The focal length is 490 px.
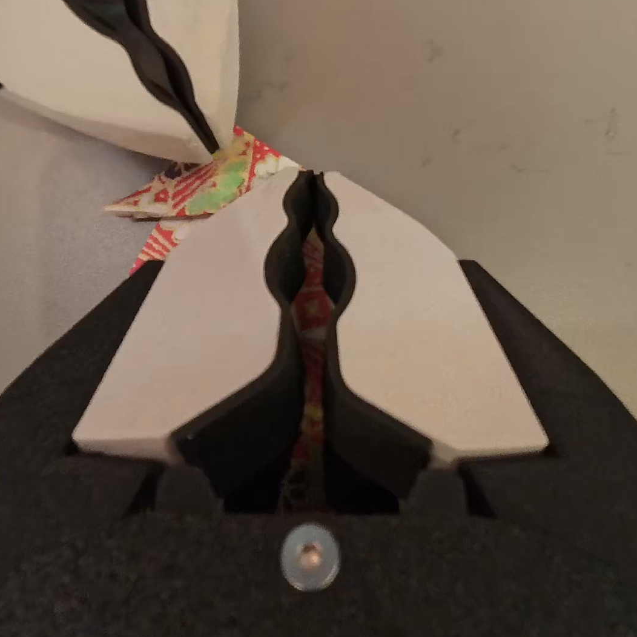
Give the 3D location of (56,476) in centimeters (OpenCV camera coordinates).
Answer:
(-3.2, 1.8, 6.4)

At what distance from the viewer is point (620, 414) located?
0.236 feet

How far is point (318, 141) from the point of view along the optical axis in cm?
14.0

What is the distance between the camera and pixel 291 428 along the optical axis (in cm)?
8.4

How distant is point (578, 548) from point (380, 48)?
0.439 ft

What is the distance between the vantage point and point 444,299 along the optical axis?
88mm

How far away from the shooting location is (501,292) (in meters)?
0.09

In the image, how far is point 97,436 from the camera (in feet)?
0.22

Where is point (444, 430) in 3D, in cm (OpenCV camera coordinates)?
(1.7, 1.4, 7.0)

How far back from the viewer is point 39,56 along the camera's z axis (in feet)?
0.29

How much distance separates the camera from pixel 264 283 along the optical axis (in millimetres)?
89

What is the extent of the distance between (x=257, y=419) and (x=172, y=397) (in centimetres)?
1.2

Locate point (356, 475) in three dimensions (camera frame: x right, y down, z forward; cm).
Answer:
(1.0, 4.0, 14.4)

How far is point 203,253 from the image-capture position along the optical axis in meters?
0.10
